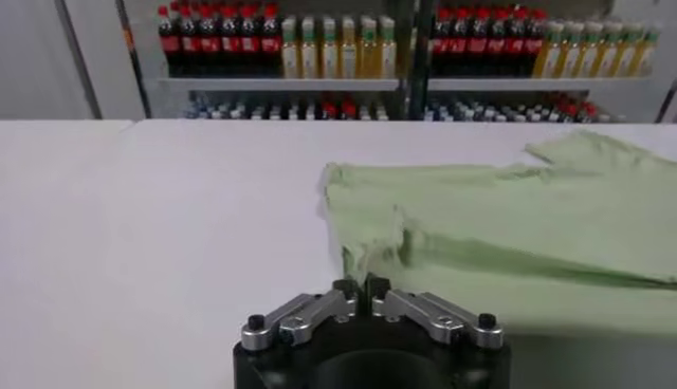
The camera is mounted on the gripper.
Q: So which is further, the surface at (617, 29) or the shirt at (508, 211)?
A: I'd go with the surface at (617, 29).
Q: Can you tell how far the surface at (178, 84) is from the camera (metres)?
A: About 1.30 metres from the camera.
Q: Please tell me the depth of the surface at (29, 133) as seen from the camera. (in metres)
A: 0.62 metres or so.
